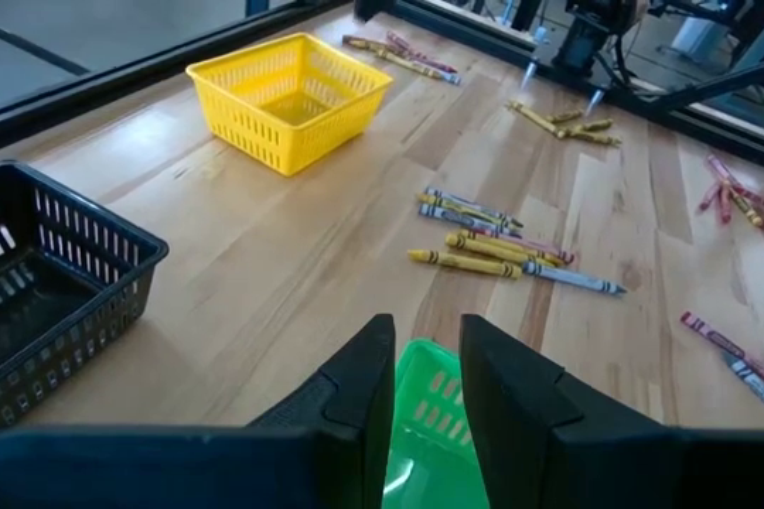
Operator: Does a 8 inches forward stroke of the gripper leave the fingertips short of the yellow plastic bin at (292, 96)? Return a boolean.
Robot: True
Operator: What depth direction, closer to the camera or farther from it, takes the black bin at (45, 263) to the yellow plastic bin at (292, 96)?
Robot: farther
Operator: in this photo, which way does the red crayon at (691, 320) have to slide to end up at the black bin at (45, 263): right or left?
Robot: left
Operator: To put the red crayon where the yellow plastic bin at (292, 96) is, should it go right or left in the photo?
Robot: left
Operator: In the image, to move the yellow plastic bin at (292, 96) to the red crayon, is the direction down or up?
Robot: down
Operator: which way does the black bin at (45, 263) move in the image to get to the yellow plastic bin at (292, 96), up or down?
Robot: up
